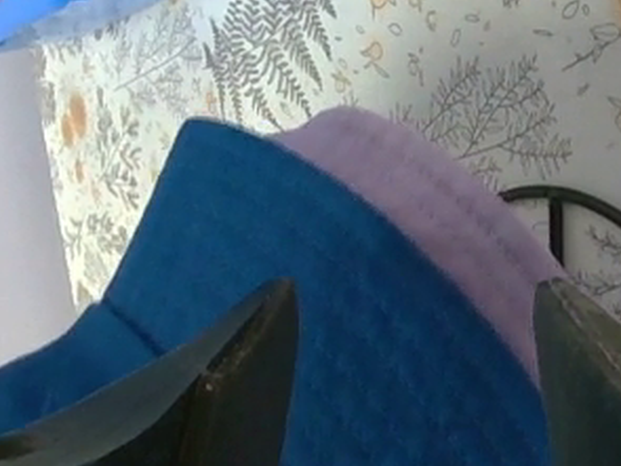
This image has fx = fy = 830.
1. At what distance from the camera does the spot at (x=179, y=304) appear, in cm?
Roughly 20.2cm.
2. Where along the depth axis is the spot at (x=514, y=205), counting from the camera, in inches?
Approximately 12.3in.
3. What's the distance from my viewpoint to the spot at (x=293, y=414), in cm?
Looks like 18.8cm.
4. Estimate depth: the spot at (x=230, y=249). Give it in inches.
Roughly 7.8in.
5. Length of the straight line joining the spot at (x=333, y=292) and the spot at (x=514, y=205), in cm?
Approximately 15.1cm.
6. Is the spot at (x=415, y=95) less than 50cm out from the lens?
Yep.
